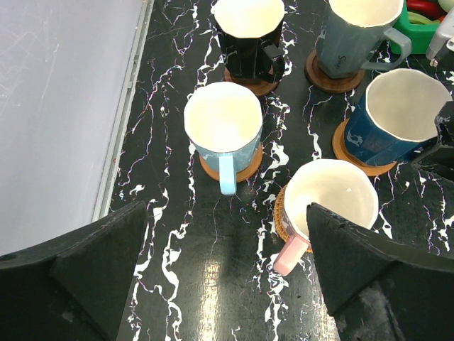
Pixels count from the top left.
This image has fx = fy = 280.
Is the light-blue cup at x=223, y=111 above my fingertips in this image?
Yes.
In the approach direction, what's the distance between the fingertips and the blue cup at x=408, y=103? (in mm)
Looks like 170 millimeters.
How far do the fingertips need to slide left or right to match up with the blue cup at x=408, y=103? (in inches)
About 7.8 inches to the right.
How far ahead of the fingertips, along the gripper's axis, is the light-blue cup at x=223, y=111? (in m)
Close to 0.170 meters.
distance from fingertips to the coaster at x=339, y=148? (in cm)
roughly 28.5 centimeters
